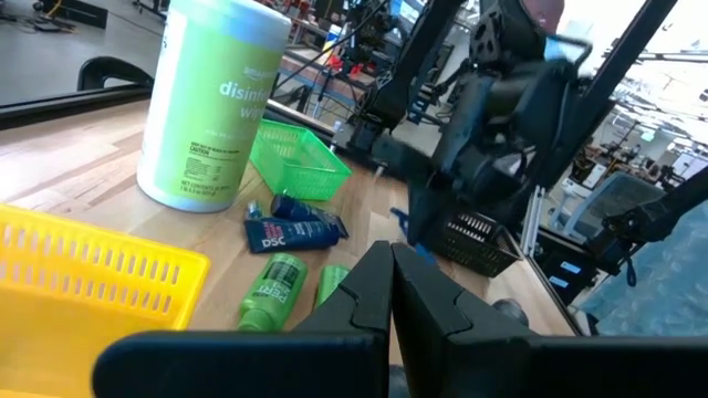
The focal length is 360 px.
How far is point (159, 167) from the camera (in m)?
0.361
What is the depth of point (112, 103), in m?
0.526
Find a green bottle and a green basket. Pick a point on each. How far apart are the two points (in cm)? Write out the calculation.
Green bottle: pixel (271, 296), depth ≈ 29.4 cm
Green basket: pixel (303, 171), depth ≈ 48.3 cm
Gap across the image ≈ 11.9 cm
Depth gap = 48.3 − 29.4 = 18.9 cm
Total distance = √(gap across the image² + depth gap²) = √(11.9² + 18.9²) = 22.3 cm
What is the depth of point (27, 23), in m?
3.267
